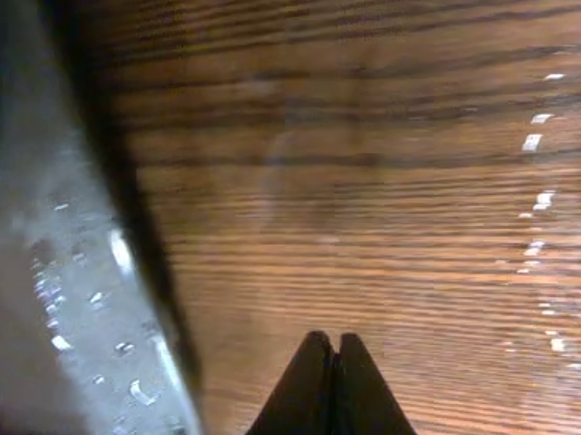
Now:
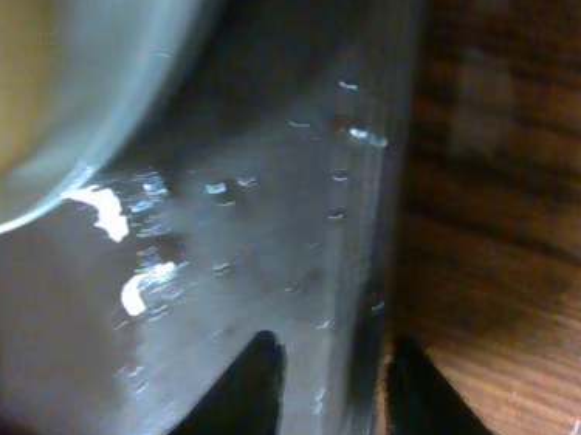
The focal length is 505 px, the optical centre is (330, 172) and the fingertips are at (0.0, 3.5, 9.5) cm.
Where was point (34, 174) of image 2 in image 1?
out of view
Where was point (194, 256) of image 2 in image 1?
[58, 250]
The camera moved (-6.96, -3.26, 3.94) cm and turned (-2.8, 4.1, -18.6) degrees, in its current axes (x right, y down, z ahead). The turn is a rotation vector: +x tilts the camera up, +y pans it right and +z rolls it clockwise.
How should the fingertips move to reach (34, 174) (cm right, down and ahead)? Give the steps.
Match in image 1: out of view, so can't triangulate
Depth ≈ 11.4 cm
Right of the camera = (x - centre x) · depth / focal length = (34 - 330) · 11.4 / 505 = -6.7 cm
Down from the camera = (y - centre y) · depth / focal length = (174 - 172) · 11.4 / 505 = 0.0 cm
From the fingertips = (right, down, depth) - fingertips = (-6.7, 0.0, 11.4) - (0.0, 3.5, 9.5) = (-6.7, -3.5, 1.9) cm
Between the fingers? no
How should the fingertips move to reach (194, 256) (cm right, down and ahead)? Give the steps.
Match in image 1: (58, 250)
Lens distortion: small
Corrected for the turn = (58, 250) rotated by (2.8, -4.1, 18.6) degrees = (3, 128)
Parallax in x = 3 - 194 = -191 px
Pixels from centre = 3 - 330 = -327 px
Depth = (focal length · move right - pixels from centre · move ahead) / parallax = (505 · (-6.96) - (-327) · 3.94) / (-191) = (-3514.8 - (-1288.38)) / (-191) = -2226.42 / (-191) = 11.7 cm
Right of the camera = (x - centre x) · depth / focal length = (194 - 330) · 11.7 / 505 = -3.2 cm
Down from the camera = (y - centre y) · depth / focal length = (256 - 172) · 11.7 / 505 = 1.9 cm
From the fingertips = (right, down, depth) - fingertips = (-3.2, 1.9, 11.7) - (0.0, 3.5, 9.5) = (-3.2, -1.6, 2.2) cm
Between the fingers? no
